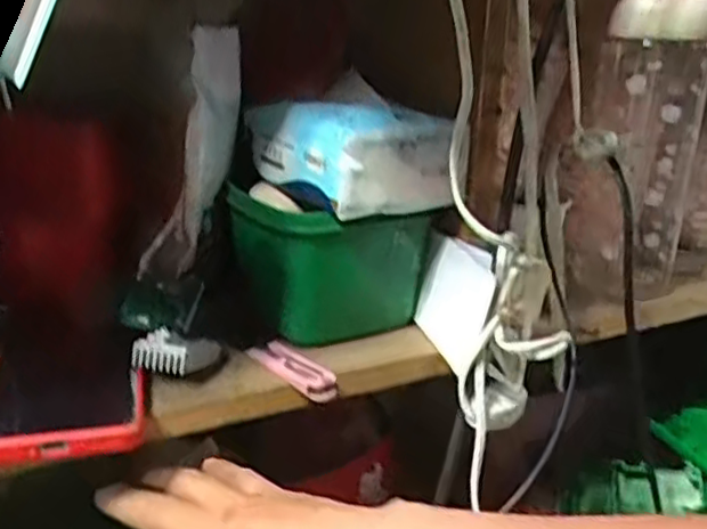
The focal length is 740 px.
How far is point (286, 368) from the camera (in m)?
0.414
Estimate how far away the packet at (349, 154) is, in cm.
46.2
